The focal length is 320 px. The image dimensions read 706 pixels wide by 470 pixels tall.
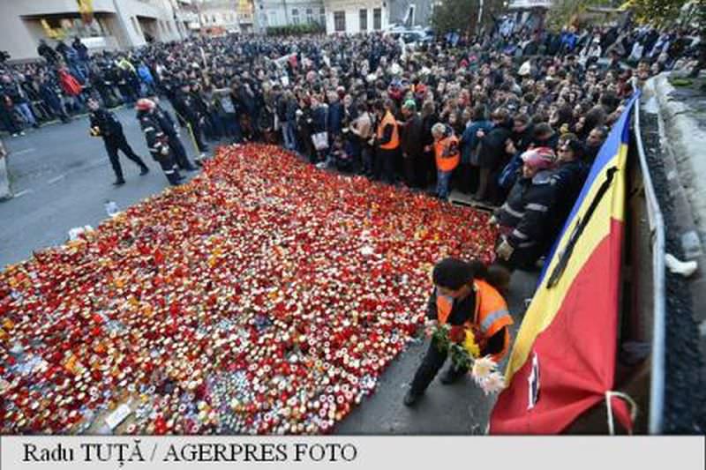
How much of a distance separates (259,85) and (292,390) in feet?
36.4

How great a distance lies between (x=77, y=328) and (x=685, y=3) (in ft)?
28.3

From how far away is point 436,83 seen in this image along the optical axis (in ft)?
36.1

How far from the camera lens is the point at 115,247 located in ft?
18.7

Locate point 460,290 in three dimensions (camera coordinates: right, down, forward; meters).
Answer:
(0.79, 0.41, 2.36)

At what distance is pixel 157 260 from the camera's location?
5316mm

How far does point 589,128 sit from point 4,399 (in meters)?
8.93

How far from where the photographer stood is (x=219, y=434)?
312 centimetres

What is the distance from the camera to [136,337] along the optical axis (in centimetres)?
404

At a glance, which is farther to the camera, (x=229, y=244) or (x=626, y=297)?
(x=229, y=244)

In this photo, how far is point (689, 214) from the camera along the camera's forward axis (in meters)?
1.72

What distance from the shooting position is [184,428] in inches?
125

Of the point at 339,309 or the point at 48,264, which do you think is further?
the point at 48,264

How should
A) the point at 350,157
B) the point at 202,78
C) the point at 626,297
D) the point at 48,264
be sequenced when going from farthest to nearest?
the point at 202,78 → the point at 350,157 → the point at 48,264 → the point at 626,297

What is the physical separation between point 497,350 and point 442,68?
12.8 metres

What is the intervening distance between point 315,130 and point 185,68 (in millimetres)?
11706

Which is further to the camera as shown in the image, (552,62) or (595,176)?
(552,62)

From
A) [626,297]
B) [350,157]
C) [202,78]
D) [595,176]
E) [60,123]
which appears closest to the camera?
[626,297]

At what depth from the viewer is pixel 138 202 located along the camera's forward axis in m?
7.32

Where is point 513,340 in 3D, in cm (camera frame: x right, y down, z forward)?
(199, 132, 399)

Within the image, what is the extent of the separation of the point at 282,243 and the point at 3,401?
3.73 metres

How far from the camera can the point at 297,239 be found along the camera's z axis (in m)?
5.71

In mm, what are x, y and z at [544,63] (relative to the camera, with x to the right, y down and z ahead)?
(7840, -6993, 13102)
